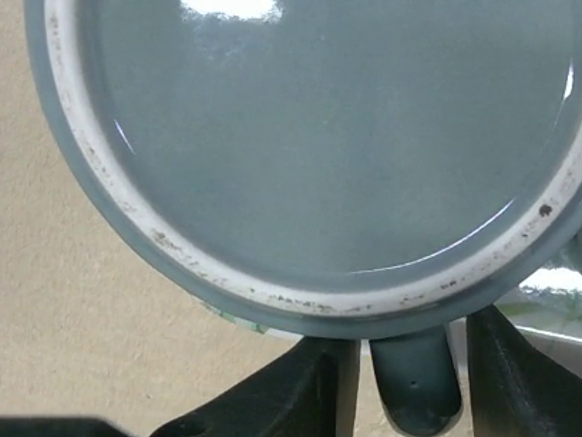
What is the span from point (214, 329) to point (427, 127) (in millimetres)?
135

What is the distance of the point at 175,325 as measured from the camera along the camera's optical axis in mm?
215

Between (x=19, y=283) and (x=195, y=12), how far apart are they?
0.149 meters

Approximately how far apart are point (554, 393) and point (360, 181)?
45 mm

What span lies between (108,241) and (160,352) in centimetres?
4.0

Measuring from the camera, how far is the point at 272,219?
0.106 meters

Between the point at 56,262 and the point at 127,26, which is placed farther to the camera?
the point at 56,262

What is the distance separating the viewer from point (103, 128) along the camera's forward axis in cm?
10.7

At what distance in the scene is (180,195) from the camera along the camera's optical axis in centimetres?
10.8

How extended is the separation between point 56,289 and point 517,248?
0.550ft

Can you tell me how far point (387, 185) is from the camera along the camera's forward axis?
100mm

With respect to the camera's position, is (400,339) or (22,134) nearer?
(400,339)

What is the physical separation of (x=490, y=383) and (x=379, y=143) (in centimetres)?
4.2

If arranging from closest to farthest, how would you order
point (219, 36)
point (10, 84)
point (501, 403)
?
point (501, 403)
point (219, 36)
point (10, 84)

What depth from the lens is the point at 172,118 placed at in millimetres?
106

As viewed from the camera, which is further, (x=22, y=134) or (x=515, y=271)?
(x=22, y=134)

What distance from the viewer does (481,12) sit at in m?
0.093

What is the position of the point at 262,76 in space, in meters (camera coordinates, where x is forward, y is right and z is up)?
(0.102, -0.004, 0.022)

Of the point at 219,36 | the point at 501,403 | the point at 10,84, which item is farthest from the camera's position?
the point at 10,84

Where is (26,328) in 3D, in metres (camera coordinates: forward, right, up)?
(0.225, -0.086, -0.037)

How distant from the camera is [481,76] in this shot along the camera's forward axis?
3.69 inches

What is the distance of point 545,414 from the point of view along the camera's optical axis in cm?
7.2

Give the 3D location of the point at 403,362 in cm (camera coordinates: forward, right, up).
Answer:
(11.3, 2.1, -2.7)
